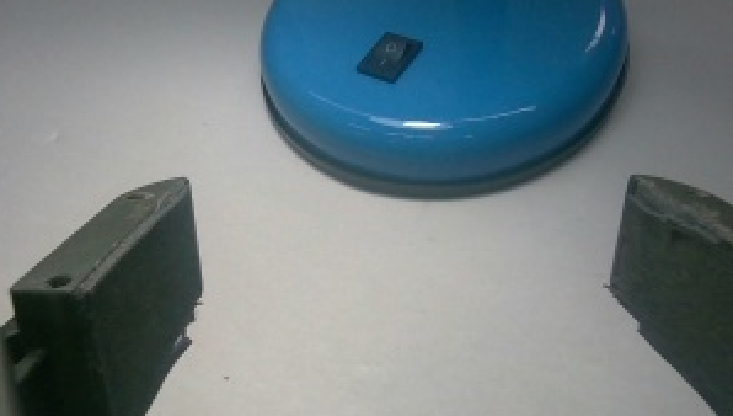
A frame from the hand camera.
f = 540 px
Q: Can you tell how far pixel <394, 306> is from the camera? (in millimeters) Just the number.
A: 163
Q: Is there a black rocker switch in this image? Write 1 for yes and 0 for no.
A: 1
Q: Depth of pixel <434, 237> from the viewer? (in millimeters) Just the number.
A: 174
